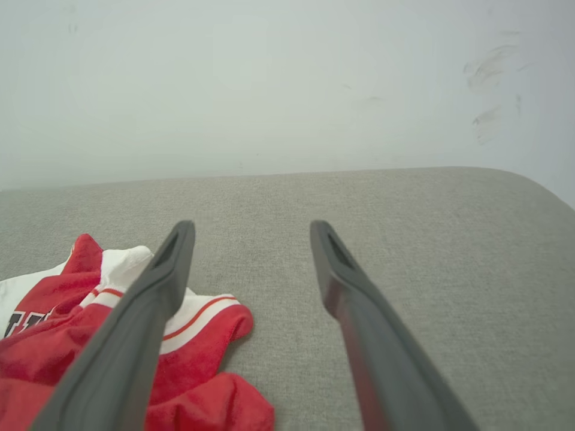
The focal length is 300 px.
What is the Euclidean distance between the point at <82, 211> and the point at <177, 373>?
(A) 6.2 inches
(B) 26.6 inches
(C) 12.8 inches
C
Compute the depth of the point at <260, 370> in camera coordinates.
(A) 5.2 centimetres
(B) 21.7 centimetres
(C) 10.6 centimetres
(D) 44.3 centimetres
B
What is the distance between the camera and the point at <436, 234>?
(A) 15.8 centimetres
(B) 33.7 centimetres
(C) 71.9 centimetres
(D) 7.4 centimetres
B
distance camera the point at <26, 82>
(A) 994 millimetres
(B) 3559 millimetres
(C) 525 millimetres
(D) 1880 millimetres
C
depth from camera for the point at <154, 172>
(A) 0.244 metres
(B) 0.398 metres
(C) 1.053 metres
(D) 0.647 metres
D
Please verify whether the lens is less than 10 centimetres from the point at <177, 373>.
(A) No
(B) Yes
A
